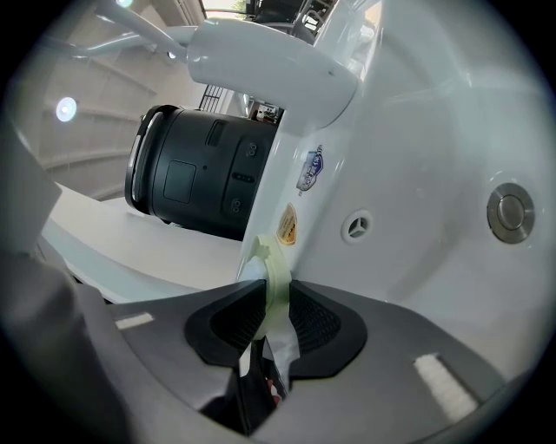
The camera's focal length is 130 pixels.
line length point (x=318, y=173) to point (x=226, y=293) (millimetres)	107
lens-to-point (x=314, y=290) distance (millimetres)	82
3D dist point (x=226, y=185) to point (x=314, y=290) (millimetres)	481
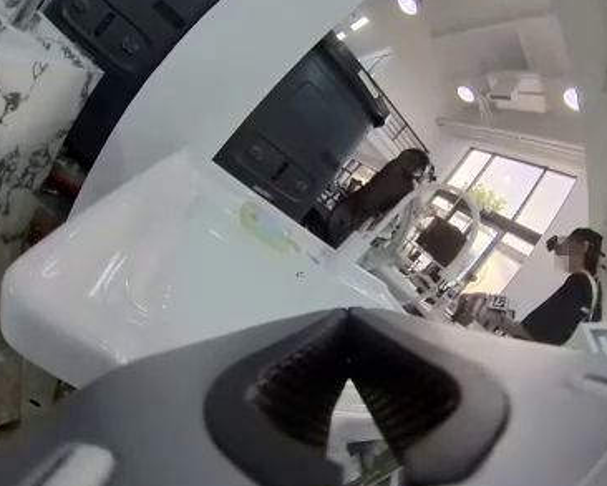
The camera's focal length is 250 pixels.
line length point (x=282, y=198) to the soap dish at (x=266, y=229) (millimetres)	490
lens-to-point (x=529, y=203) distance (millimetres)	3915
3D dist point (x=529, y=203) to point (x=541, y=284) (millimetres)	1779
